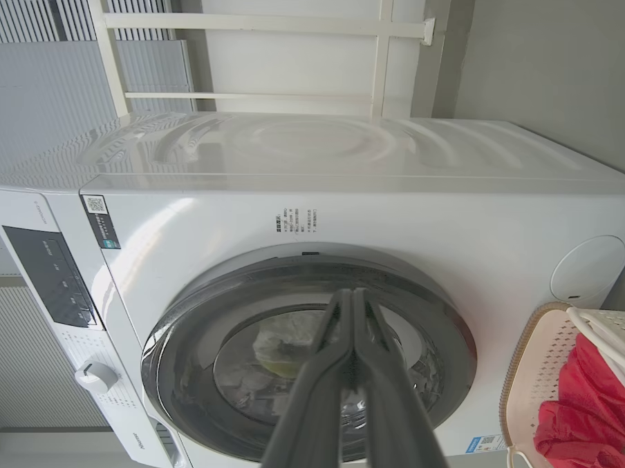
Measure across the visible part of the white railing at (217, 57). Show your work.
Actual size: about 72.7 cm
Edges: (101, 57), (387, 57)
Apparent size = 387 - 101 = 286 px
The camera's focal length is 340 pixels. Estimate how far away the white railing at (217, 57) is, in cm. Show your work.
Depth = focal length * actual size / apparent size = 340 * 72.7 / 286 = 86.4 cm
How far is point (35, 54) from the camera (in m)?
0.831
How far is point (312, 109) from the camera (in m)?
1.008
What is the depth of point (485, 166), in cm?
44.4
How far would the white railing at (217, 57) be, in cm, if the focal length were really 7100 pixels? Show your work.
Depth = focal length * actual size / apparent size = 7100 * 72.7 / 286 = 1804.8 cm
